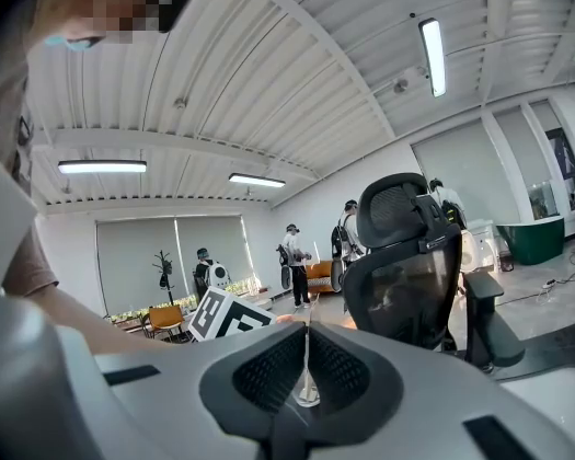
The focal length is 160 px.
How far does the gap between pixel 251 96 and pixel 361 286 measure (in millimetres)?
2223

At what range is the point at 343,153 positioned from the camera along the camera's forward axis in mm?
3259

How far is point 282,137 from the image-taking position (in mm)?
2514

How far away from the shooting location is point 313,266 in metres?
3.549

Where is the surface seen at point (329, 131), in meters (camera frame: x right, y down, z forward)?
(0.655, -1.664, 2.529)

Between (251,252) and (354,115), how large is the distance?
3.802m

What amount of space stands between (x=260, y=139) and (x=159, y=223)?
2.829 metres

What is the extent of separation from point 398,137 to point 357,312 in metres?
3.445

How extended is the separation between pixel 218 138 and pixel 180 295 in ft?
10.313

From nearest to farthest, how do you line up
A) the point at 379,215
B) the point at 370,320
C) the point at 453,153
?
the point at 370,320
the point at 379,215
the point at 453,153

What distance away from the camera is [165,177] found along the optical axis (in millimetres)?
2684

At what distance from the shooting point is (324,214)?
3.935 m

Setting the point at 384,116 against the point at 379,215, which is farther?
the point at 384,116

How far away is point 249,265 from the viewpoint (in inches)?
172.19

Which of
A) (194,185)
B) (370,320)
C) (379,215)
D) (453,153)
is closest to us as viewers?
(370,320)

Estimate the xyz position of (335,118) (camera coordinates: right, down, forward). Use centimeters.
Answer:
(68.7, -172.3, 223.1)

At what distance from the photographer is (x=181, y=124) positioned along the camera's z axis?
1752 millimetres

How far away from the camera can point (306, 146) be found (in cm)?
283.9

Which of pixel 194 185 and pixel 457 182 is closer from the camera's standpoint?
pixel 457 182

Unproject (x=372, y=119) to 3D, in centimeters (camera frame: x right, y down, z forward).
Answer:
(135.3, -187.3, 227.3)

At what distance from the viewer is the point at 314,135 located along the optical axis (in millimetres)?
2576

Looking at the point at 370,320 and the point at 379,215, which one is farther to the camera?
the point at 379,215

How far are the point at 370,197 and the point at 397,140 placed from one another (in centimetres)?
338.8
